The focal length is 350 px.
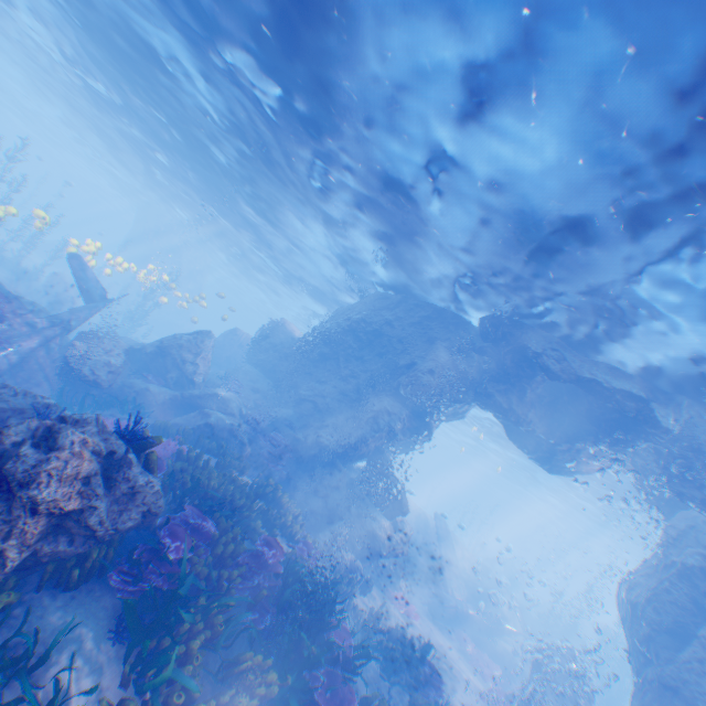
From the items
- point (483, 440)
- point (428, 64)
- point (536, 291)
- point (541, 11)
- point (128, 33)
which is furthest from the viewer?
point (483, 440)

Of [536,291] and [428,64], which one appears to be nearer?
[428,64]

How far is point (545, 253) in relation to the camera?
10078 mm

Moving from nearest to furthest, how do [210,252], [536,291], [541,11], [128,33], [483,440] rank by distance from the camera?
[541,11], [536,291], [128,33], [483,440], [210,252]

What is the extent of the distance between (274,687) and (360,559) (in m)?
10.4

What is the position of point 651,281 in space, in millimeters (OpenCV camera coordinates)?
(7370, -1757, 8719)

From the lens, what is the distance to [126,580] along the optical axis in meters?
5.42

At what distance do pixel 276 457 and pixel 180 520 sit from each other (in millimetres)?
8868

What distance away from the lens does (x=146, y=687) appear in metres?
4.46

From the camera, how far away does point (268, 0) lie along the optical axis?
8664 mm

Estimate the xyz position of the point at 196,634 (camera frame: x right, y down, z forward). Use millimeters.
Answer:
(-2575, 4650, 5824)

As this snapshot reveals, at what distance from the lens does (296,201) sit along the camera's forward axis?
1734 cm

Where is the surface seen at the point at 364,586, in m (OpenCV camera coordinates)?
(0.49, 9.84, 14.89)

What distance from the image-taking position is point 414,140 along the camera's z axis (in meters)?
9.56

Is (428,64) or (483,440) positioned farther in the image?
(483,440)

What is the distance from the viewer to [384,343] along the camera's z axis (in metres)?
18.7

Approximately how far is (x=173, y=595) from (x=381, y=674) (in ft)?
29.2

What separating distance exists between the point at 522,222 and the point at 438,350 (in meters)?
7.51

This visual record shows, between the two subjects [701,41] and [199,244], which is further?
[199,244]

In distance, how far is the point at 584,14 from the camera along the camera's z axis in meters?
5.42

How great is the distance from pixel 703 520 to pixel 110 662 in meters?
18.3

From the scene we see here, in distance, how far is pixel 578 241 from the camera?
9.02m

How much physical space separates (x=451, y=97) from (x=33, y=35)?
2705 cm
